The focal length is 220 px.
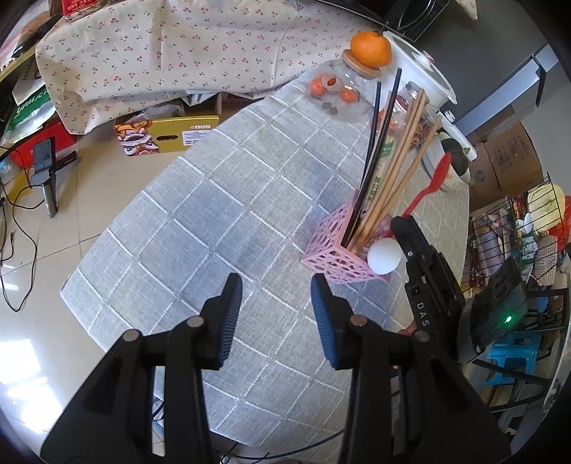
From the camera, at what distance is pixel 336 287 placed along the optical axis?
0.29 metres

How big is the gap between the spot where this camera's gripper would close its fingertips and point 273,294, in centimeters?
14.5

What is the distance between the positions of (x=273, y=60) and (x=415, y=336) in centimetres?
62.0

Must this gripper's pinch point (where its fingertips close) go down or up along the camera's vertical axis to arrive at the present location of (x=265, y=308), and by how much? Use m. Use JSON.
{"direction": "down", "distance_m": 0.069}

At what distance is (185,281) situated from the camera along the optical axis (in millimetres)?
239

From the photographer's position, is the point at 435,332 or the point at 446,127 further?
the point at 446,127

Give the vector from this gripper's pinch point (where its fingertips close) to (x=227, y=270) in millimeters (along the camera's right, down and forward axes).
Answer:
(-59, 21, 127)

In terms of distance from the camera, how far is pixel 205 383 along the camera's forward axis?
207mm

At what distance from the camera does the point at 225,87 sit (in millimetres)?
454

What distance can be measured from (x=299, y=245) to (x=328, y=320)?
0.700 feet

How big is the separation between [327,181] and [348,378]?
0.31 m

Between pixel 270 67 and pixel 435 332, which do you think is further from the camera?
pixel 270 67

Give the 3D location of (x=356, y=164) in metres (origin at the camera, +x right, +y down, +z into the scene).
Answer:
(0.147, -0.111, 0.373)

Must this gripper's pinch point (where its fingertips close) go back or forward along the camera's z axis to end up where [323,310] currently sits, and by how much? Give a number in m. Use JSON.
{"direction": "back", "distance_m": 0.039}

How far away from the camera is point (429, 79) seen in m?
0.29

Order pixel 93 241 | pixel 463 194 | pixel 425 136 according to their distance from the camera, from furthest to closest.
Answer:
1. pixel 463 194
2. pixel 93 241
3. pixel 425 136

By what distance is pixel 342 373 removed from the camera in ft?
0.85

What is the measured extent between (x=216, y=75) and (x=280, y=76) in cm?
17.4

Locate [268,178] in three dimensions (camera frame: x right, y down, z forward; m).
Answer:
(-0.011, -0.067, 0.310)

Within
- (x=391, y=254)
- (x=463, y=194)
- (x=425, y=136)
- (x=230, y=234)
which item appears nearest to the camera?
(x=391, y=254)

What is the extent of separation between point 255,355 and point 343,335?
0.690ft

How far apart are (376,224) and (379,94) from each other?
0.14 m

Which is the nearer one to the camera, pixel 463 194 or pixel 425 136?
pixel 425 136

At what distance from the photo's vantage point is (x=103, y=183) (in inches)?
18.27

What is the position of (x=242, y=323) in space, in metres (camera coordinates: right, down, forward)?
(-0.040, 0.120, 0.244)

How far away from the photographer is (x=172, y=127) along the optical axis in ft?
1.48

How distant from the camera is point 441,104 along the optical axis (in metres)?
0.35
